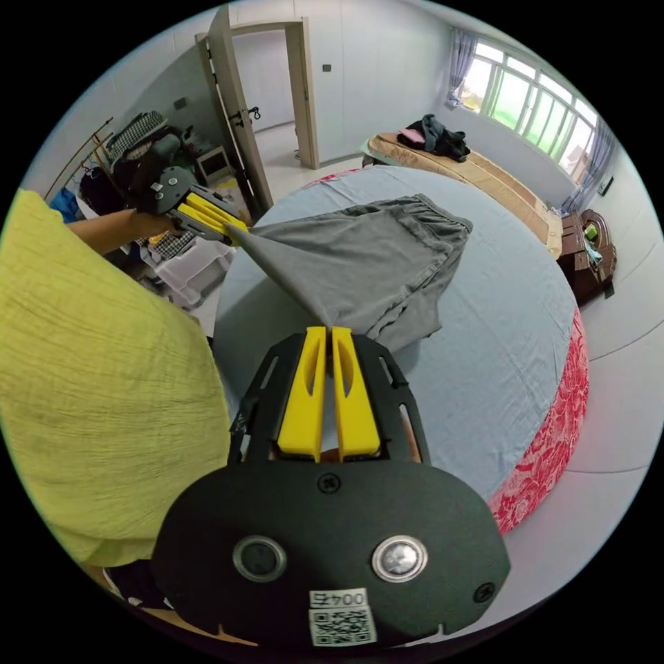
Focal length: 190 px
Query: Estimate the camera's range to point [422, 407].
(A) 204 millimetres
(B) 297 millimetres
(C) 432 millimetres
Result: B
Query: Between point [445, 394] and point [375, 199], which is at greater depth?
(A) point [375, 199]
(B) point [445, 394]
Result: A
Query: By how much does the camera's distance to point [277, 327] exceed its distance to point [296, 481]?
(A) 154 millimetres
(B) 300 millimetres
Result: B
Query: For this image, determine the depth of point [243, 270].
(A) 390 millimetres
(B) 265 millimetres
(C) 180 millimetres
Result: A
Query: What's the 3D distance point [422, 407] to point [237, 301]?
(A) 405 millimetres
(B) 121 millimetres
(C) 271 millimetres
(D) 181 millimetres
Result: A
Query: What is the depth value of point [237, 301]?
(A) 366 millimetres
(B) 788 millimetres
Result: A
